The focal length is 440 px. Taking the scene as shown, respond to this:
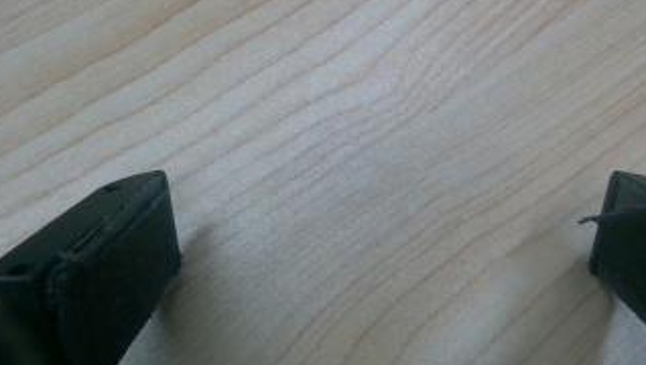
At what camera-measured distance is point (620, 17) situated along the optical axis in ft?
0.41

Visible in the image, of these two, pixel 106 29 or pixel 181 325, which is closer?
pixel 181 325

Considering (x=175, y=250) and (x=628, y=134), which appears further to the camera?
(x=628, y=134)

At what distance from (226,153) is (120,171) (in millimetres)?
27

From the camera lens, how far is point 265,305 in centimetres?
10.1

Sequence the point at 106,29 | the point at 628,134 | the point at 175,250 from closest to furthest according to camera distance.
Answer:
1. the point at 175,250
2. the point at 628,134
3. the point at 106,29

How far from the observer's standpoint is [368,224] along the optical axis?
0.352 feet

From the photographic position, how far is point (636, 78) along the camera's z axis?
11.7 centimetres

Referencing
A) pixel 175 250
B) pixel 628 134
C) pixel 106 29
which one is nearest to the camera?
pixel 175 250

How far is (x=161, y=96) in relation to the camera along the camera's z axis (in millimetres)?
123

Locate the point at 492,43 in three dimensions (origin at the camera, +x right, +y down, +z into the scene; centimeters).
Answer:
(4.9, -4.0, 12.4)

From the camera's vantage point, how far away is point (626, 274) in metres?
0.08

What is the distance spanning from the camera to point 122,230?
0.231ft

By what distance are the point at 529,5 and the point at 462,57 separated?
0.03 m

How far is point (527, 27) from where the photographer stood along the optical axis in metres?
0.13

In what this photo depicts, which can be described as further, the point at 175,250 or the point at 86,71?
the point at 86,71

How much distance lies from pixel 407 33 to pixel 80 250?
0.10 meters

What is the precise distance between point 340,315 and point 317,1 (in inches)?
3.59

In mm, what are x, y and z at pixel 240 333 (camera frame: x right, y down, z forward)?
(-18, 34, 99)

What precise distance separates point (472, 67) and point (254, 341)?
0.09 metres

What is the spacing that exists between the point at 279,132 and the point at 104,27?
2.49 inches

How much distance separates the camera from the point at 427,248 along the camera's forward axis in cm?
10.5

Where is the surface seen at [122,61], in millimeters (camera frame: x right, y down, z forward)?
(-56, -34, 128)
